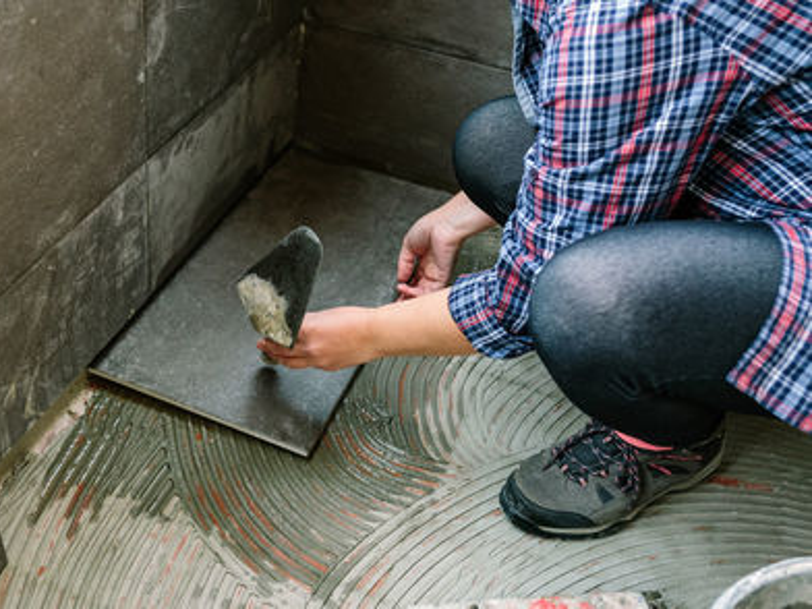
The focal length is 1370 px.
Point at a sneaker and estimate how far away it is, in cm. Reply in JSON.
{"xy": [599, 481], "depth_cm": 164.2}
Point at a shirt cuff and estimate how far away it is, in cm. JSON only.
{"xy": [485, 317], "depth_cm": 145.1}
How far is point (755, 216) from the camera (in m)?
1.372
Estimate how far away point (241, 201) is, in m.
2.122
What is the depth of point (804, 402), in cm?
132.5
